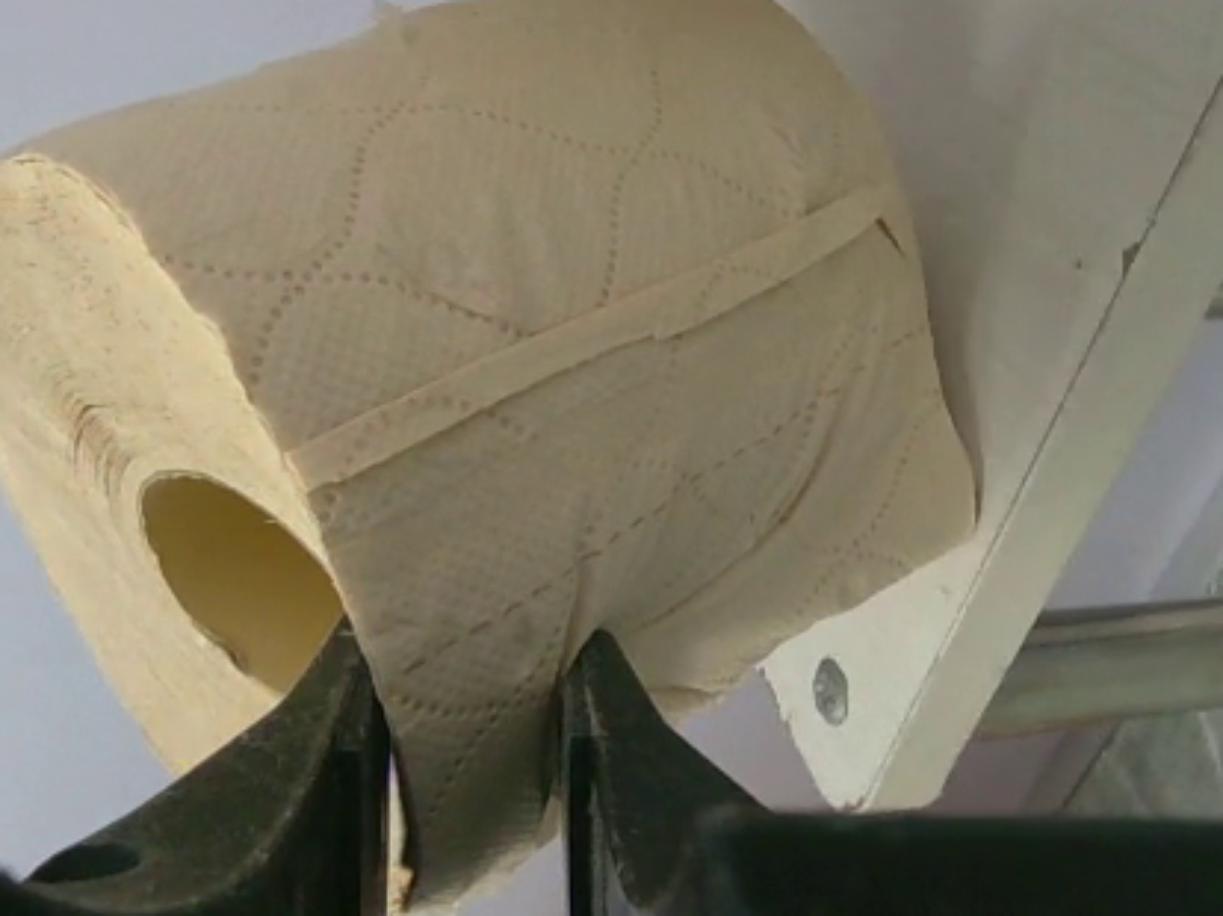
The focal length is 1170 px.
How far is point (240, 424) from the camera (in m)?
0.109
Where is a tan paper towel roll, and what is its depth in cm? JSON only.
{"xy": [491, 329], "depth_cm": 11.4}
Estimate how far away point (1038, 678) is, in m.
0.220
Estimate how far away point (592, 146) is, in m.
0.128
